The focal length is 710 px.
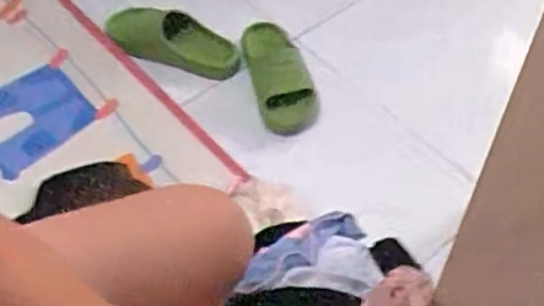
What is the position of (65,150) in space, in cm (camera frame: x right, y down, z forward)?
(-33.5, -0.4, 118.0)

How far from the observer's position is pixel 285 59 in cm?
123.2

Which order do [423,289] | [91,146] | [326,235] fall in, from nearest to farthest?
[423,289] < [326,235] < [91,146]

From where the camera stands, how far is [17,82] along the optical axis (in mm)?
1245

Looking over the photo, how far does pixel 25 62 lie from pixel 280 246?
0.66 m

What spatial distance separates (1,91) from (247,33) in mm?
430

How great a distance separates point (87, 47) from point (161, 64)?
13.0 centimetres

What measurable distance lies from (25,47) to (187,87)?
0.29 meters

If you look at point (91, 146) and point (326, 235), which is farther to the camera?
point (91, 146)

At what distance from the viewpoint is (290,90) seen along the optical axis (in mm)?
1225

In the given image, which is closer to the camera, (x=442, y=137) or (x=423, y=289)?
(x=423, y=289)

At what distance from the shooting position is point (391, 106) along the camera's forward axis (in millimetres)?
1298

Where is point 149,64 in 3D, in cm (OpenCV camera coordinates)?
(-21.8, -15.7, 128.5)

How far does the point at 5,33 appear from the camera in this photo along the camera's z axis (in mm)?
1297

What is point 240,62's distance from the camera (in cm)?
124.8

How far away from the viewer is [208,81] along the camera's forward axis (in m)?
1.26

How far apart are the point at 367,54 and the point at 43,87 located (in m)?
0.58

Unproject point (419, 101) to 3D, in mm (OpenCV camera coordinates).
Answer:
(271, -95, 1303)

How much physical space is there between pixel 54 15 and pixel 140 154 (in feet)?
1.13

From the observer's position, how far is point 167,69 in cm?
128.6

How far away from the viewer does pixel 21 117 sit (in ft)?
3.97

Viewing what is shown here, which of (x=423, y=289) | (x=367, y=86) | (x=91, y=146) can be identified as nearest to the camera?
(x=423, y=289)

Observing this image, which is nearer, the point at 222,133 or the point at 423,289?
the point at 423,289
